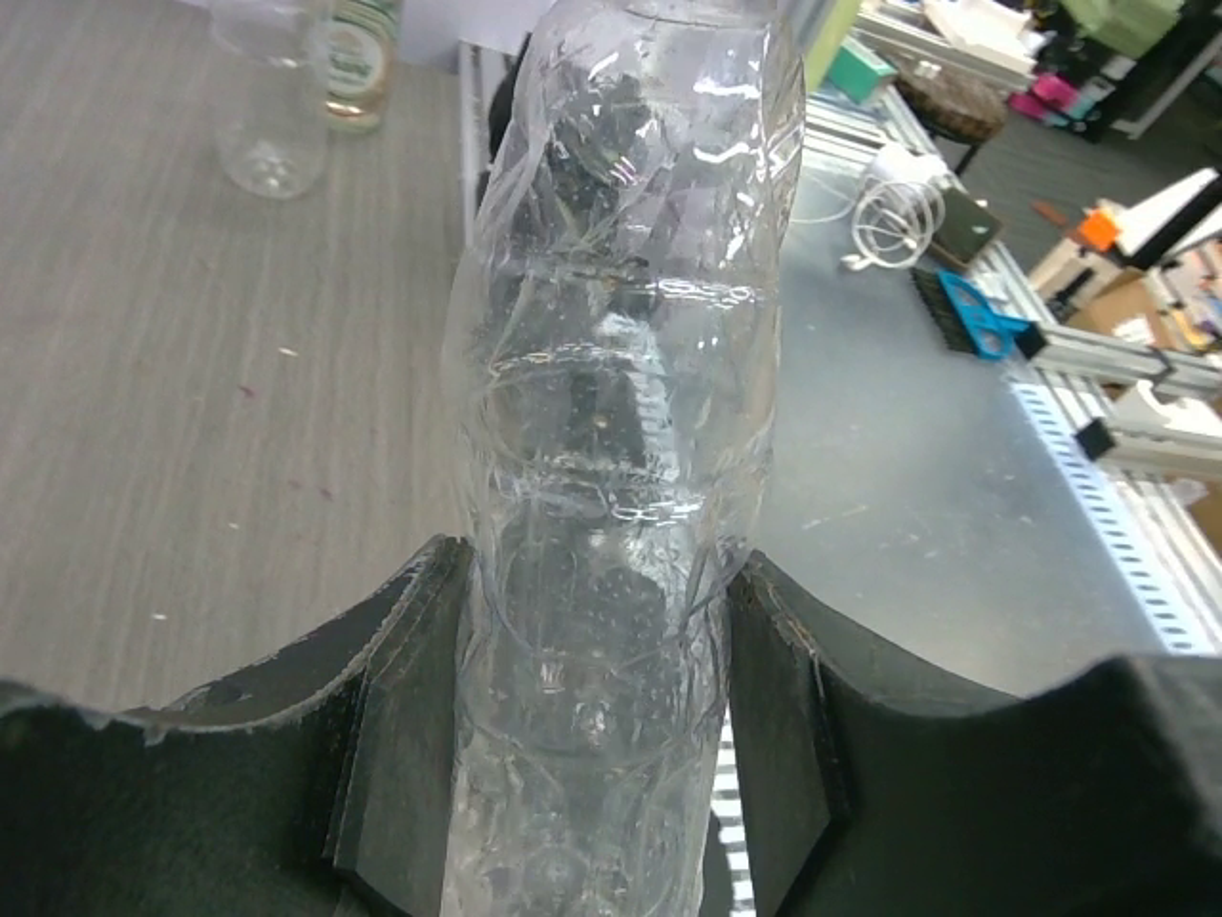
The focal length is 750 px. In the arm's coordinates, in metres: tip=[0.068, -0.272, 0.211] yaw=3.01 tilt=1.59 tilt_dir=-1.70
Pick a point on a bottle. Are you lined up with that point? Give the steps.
Bottle: pixel (608, 358)
Spot straight below the gripper: (450, 823)
Gap right in the image: about -0.017 m (as if seen from straight overhead; perspective puts the point's pixel right of the landing spot)
Gap up in the image: about -0.010 m (as if seen from straight overhead; perspective puts the point's pixel above the landing spot)
Image right, in the arm's axes = (cos(yaw), sin(yaw)) = (cos(3.01), sin(3.01)) = (-0.991, 0.131)
Image up, in the arm's axes = (-sin(yaw), cos(yaw)) = (-0.131, -0.991)
Move = gap right * image right + gap up * image up = -0.017 * (-0.991, 0.131) + (-0.010) * (-0.131, -0.991) = (0.018, 0.008) m
Target = tip + move = (0.068, -0.272) + (0.018, 0.008) = (0.086, -0.264) m
Distance to move = sqrt(0.018^2 + 0.008^2) = 0.01970 m
Lined up (within 0.02 m)? 0.01970 < 0.02, so yes
